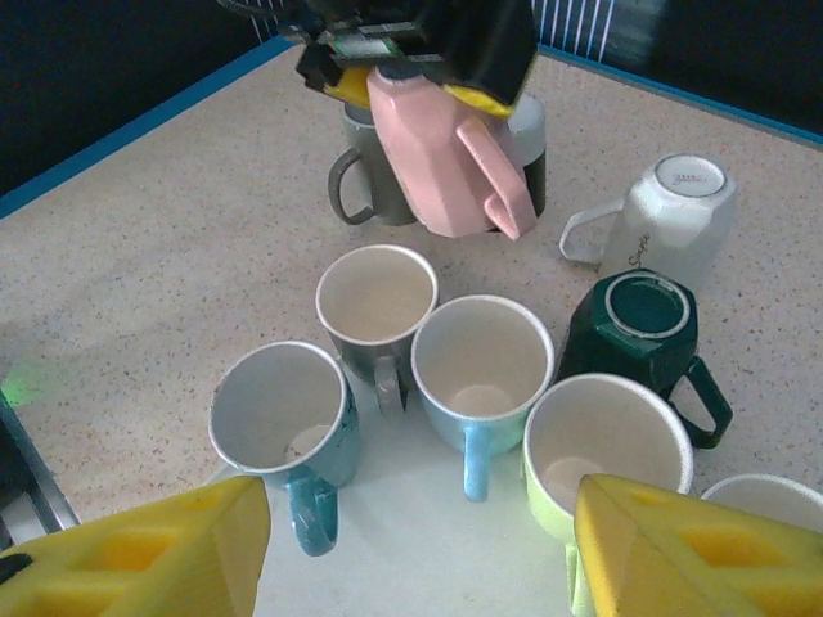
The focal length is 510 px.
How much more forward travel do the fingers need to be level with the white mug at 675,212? 26.7 cm
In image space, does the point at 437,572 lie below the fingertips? yes
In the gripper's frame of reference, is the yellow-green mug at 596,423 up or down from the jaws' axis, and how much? 12.0 cm down
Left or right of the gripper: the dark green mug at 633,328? right
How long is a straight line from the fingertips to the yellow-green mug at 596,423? 23.7 cm
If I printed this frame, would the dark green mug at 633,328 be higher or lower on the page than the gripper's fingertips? higher
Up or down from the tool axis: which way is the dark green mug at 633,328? down
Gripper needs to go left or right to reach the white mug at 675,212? right
